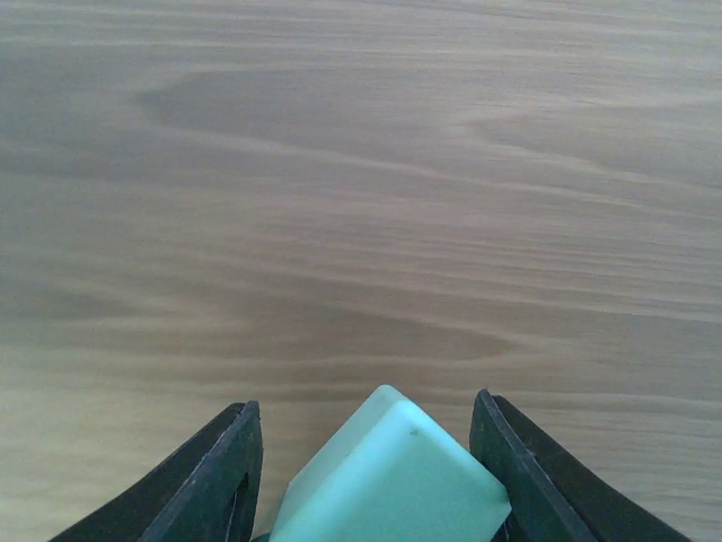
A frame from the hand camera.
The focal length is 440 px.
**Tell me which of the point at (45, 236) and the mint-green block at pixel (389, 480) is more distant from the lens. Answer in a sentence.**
It's the point at (45, 236).

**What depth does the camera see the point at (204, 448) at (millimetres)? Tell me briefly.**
Depth: 73 mm.

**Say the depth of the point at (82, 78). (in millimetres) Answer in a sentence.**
Its depth is about 145 mm.

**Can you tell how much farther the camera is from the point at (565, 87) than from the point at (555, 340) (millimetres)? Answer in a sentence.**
The point at (565, 87) sits 23 mm further back.

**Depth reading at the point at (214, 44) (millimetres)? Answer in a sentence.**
It's 150 mm away.

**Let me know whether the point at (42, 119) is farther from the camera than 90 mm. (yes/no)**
yes

